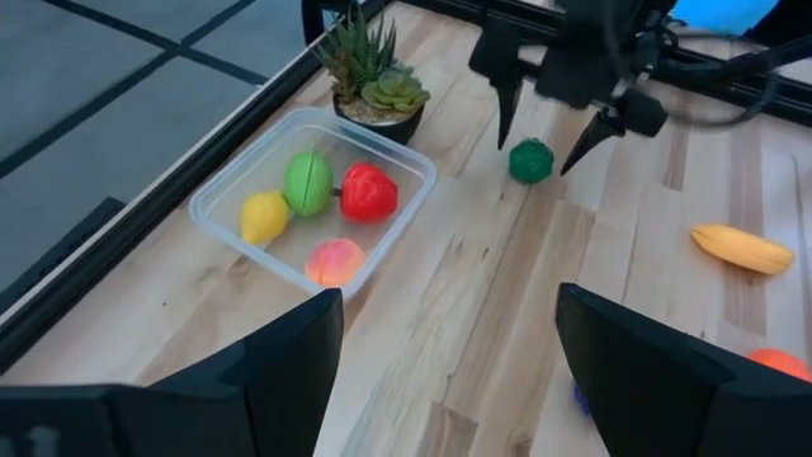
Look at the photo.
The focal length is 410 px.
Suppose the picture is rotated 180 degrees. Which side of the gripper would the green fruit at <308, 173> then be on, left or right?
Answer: Right
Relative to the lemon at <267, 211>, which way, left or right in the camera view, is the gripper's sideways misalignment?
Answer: Right
